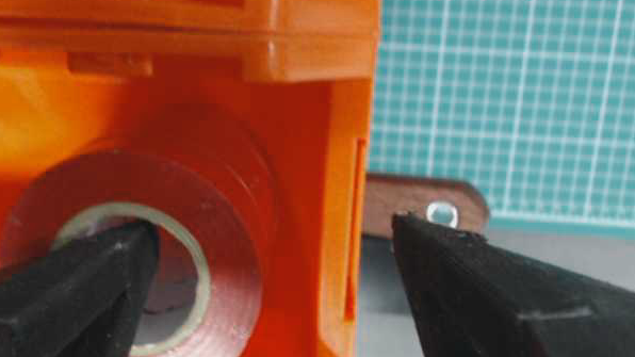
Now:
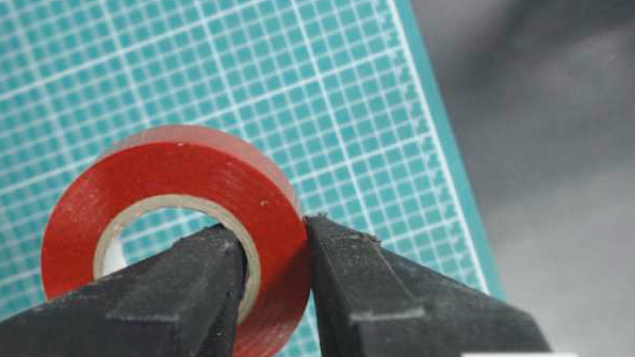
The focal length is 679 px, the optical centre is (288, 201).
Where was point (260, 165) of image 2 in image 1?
moved
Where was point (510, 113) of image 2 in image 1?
out of view
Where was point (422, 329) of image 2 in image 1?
on the gripper
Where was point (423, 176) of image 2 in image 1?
out of view
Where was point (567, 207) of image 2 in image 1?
out of view
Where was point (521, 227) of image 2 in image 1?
out of view
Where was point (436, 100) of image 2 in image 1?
out of view
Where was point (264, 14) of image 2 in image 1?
out of view
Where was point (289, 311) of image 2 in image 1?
moved
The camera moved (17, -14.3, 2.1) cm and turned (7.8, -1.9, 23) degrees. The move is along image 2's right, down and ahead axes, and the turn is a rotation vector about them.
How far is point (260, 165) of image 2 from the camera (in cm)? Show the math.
Match in image 1: it moved, so can't triangulate
Depth by eye ≈ 14.0 cm
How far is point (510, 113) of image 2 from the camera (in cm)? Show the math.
Match in image 1: out of view, so can't triangulate
Depth by eye ≈ 36.7 cm
